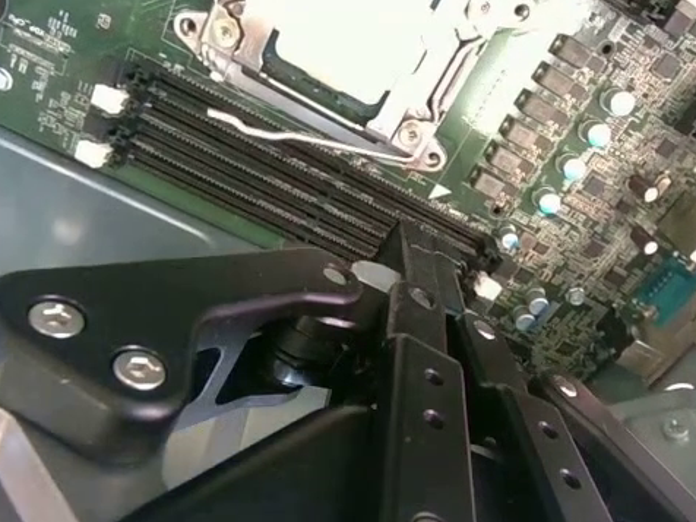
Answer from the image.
Estimate how far from the lens the point at (263, 282) is.
9.8 cm
Estimate how far from the lens the point at (644, 113) is.
20.2 cm
Estimate how far from the lens the point at (449, 329) is.
12.2 cm
Estimate how far from the lens the point at (399, 421) is.
7.7 cm
